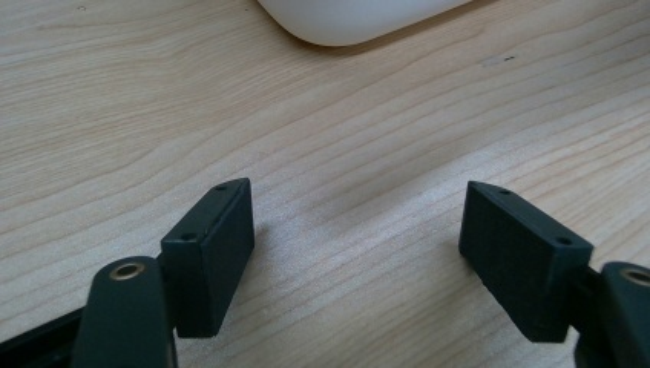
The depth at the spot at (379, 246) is 11 centimetres.
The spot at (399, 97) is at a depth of 14 centimetres.
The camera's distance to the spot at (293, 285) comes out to 10 centimetres.
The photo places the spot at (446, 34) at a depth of 16 centimetres.
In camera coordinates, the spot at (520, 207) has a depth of 7 centimetres.
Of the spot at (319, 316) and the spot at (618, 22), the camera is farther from the spot at (618, 22).
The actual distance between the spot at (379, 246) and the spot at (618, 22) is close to 17 centimetres.
